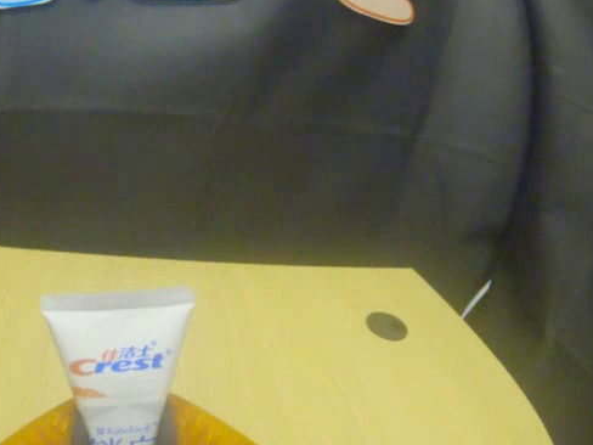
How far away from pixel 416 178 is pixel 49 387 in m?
0.61

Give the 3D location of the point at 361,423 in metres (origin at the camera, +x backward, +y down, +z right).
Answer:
(-0.286, 0.179, 0.073)

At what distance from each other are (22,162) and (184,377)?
1.332 feet

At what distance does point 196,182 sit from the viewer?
52.9 cm

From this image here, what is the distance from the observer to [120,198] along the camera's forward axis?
1.649 feet

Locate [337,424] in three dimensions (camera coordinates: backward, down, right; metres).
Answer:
(-0.280, 0.176, 0.050)

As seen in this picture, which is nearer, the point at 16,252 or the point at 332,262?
the point at 16,252

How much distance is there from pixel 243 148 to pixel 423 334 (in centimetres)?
35.8

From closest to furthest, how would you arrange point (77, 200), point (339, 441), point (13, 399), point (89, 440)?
1. point (89, 440)
2. point (13, 399)
3. point (339, 441)
4. point (77, 200)

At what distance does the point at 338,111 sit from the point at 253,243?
0.842ft

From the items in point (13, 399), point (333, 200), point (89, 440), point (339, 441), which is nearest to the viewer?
point (89, 440)

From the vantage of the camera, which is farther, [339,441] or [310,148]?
[310,148]

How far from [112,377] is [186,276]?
1.142 ft

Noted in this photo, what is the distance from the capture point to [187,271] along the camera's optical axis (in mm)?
448

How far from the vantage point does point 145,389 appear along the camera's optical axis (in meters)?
0.11

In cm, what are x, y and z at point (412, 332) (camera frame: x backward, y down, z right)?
(-43.2, 13.5, 14.7)

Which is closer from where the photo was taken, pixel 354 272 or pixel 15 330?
pixel 15 330

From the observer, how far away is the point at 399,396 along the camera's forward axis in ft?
1.07

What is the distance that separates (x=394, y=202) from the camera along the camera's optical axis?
25.54 inches

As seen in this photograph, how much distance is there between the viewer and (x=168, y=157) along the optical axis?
505 mm

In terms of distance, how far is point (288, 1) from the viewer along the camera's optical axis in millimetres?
477

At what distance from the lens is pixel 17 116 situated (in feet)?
1.36

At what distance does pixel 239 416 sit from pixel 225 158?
0.38 metres
